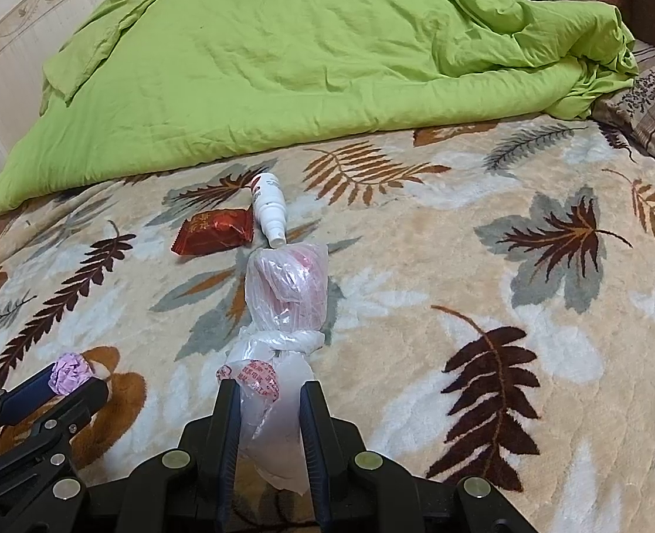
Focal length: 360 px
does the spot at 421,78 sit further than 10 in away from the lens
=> Yes
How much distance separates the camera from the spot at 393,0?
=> About 0.487 m
